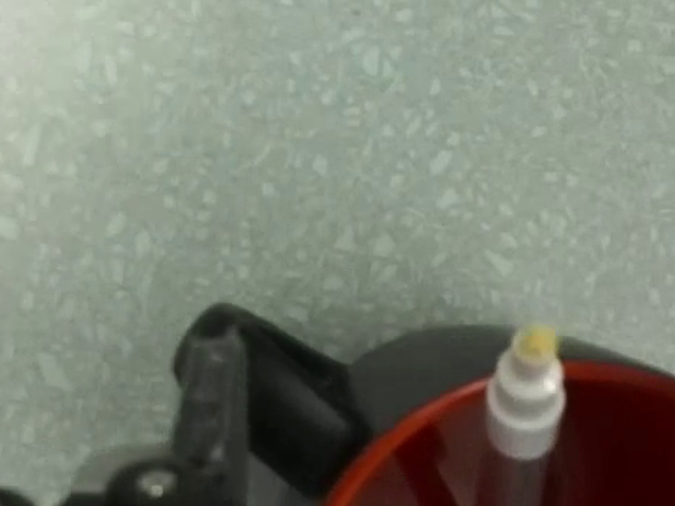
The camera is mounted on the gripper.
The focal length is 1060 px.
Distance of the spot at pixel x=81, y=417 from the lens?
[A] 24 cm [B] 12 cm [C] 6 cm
A
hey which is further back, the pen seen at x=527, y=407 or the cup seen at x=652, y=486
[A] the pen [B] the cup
B
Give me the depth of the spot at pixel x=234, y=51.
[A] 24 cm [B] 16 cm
A
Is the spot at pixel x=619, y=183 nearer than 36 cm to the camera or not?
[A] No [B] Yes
B
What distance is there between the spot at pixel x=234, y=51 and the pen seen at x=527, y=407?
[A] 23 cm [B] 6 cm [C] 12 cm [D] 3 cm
C
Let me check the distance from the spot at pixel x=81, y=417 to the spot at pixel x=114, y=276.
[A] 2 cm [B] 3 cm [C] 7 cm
B
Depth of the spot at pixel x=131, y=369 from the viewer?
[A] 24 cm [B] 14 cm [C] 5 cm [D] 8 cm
A
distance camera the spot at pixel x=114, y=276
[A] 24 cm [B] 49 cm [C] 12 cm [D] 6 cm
A
